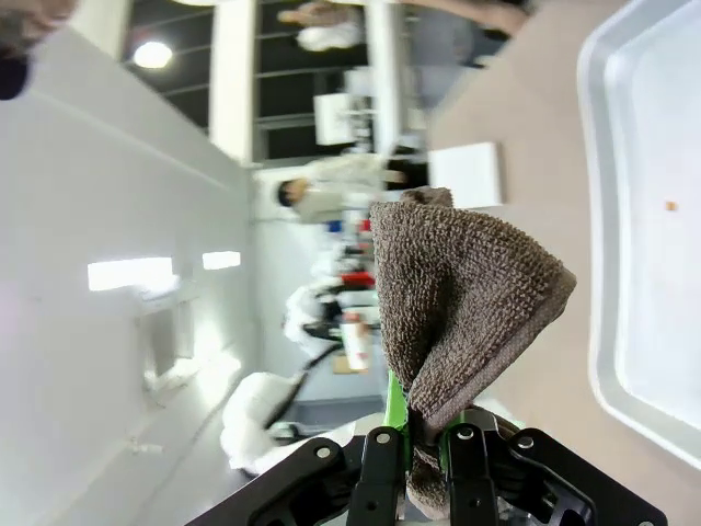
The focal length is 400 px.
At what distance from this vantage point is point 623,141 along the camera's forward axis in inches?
11.47

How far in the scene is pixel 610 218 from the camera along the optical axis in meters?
0.312

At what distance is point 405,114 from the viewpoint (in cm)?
174.5

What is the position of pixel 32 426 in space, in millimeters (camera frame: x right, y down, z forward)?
(-1458, 708, 1356)

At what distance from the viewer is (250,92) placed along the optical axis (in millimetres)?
4687

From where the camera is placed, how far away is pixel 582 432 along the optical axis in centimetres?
38.0

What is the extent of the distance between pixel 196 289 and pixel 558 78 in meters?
3.637

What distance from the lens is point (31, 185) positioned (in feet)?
4.901

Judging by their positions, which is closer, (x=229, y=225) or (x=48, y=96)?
(x=48, y=96)

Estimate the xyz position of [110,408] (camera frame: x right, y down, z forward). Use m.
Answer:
(-1.427, 0.809, 2.052)

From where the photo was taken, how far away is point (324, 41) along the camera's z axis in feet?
13.818

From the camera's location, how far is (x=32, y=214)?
1515mm

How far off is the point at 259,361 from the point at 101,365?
3.241 meters

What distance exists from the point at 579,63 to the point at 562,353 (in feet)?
1.115

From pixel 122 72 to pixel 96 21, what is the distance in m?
1.846

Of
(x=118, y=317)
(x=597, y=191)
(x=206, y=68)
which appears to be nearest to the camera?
(x=597, y=191)

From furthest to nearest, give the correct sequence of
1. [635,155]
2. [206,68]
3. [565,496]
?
[206,68], [635,155], [565,496]

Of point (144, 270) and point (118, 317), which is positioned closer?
point (118, 317)

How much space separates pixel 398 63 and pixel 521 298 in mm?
1960

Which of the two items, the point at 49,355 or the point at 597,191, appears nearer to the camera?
the point at 597,191

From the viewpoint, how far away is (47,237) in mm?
1636

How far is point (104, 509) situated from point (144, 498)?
478mm

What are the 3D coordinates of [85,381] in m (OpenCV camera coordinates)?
(-1.454, 0.599, 1.867)
